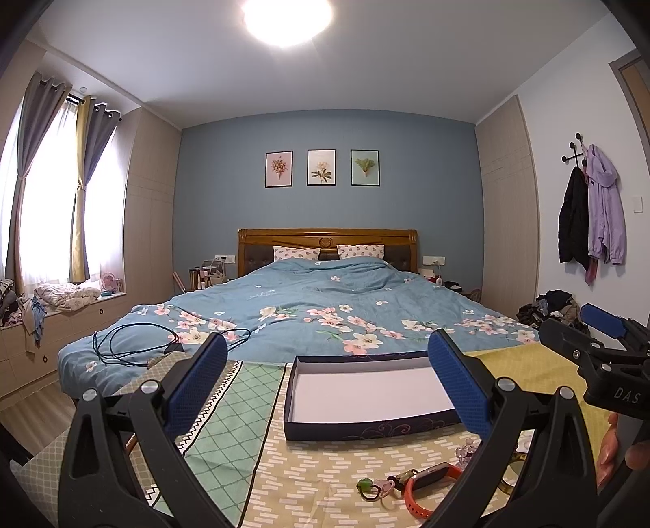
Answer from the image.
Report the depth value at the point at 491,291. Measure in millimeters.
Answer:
2265mm or so.
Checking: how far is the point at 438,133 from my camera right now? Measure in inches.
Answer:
Looks like 94.2in.
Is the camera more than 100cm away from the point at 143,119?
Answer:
Yes.
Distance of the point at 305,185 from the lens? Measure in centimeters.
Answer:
Roughly 249.8cm.
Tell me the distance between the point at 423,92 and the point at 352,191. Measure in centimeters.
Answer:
About 130.8cm.
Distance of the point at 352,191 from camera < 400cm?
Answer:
Yes.
